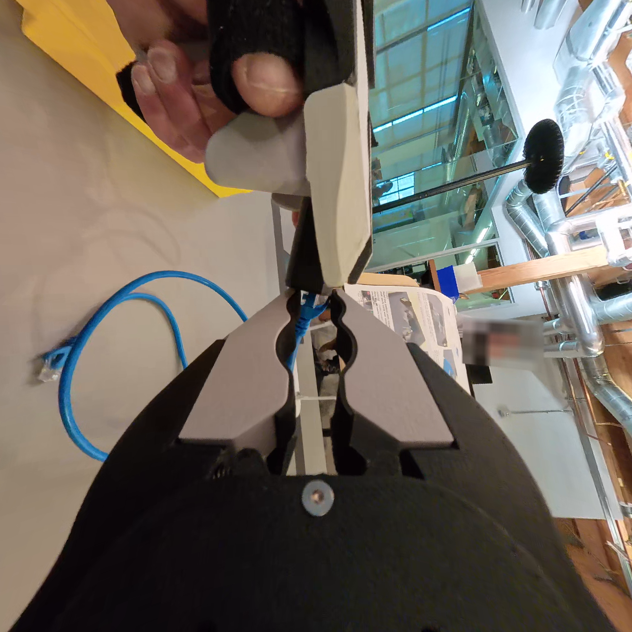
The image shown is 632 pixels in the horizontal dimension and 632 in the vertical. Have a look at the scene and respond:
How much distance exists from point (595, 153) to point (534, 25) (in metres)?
1.504

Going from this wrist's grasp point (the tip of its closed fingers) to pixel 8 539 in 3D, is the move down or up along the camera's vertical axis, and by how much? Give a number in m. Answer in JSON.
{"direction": "down", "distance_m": 0.164}

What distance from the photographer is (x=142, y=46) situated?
0.124m

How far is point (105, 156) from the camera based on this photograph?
11.52 inches

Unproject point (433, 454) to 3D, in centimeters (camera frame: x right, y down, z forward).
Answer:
(2.7, 3.2, 6.1)

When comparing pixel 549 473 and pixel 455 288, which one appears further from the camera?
pixel 549 473

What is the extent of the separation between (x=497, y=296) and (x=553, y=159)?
9.204ft

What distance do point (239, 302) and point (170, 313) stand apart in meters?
0.165

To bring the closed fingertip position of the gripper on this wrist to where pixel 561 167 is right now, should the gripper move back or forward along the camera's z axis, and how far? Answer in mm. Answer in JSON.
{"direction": "forward", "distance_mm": 1321}

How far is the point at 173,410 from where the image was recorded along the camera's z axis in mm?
69

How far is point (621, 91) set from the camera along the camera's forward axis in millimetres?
2117

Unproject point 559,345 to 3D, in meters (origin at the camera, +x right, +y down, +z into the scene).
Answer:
(2.678, 0.320, 2.913)

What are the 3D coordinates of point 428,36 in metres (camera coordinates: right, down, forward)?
(1.829, -4.558, 4.327)

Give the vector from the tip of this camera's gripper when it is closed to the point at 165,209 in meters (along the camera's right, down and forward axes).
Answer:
(-0.204, -0.129, 0.206)

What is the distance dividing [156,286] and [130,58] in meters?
0.227

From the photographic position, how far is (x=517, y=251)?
12.140 ft

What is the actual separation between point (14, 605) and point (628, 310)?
341.7 cm

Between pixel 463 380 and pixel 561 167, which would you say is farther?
pixel 561 167

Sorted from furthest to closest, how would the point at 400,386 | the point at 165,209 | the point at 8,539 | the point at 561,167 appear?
the point at 561,167
the point at 165,209
the point at 8,539
the point at 400,386

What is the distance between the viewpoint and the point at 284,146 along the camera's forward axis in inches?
3.44

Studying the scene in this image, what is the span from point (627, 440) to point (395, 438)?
14.501 ft

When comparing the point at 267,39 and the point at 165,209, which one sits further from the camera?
the point at 165,209

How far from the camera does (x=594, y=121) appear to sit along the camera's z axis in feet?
7.649

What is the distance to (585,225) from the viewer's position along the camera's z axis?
2.577 m

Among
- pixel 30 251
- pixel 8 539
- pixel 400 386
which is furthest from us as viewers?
pixel 30 251

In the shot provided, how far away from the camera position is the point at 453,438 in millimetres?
64

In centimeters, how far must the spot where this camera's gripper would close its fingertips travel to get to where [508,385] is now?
493.2
